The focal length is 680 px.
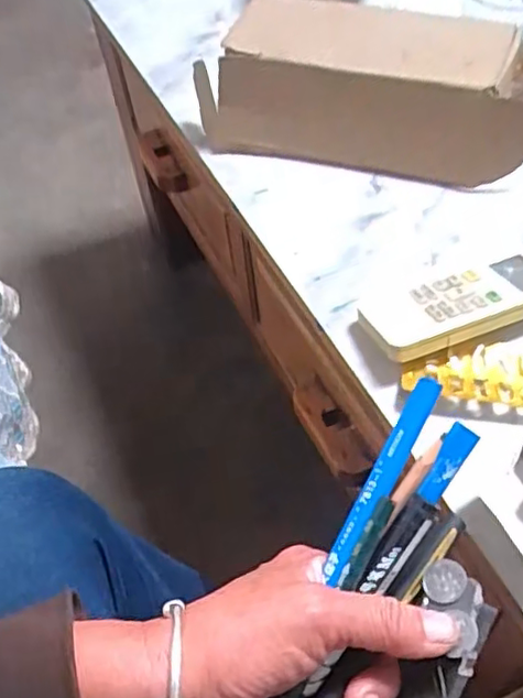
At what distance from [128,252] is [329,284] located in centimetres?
79.6

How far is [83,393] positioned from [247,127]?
66.1 centimetres

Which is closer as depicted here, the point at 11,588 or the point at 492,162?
the point at 11,588

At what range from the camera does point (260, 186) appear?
0.531 metres

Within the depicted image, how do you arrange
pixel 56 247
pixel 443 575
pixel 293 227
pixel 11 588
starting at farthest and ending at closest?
pixel 56 247 → pixel 293 227 → pixel 11 588 → pixel 443 575

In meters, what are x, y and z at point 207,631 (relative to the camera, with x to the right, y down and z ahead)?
(-0.021, 0.109, 0.259)

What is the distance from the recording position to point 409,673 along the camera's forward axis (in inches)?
11.35

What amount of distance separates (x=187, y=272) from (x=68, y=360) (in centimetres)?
24.3

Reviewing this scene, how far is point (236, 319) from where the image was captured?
1.051m

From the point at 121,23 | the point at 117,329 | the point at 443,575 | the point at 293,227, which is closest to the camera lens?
the point at 443,575

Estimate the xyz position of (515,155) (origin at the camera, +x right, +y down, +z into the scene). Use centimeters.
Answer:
(18.5, -14.0, 49.2)

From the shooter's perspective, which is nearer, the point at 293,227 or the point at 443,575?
the point at 443,575

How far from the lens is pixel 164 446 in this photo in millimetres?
1037

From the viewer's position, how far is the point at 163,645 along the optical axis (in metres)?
0.257

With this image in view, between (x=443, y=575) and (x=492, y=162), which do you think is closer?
(x=443, y=575)

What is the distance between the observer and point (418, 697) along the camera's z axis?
282 mm

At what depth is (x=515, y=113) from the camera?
479 millimetres

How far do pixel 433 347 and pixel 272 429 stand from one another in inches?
24.98

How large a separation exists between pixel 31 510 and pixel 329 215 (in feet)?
0.921

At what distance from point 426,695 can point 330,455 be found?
284 millimetres

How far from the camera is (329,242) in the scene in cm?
47.6

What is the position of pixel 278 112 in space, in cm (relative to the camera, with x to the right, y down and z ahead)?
(1.3, -17.9, 53.0)

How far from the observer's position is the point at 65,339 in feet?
3.830
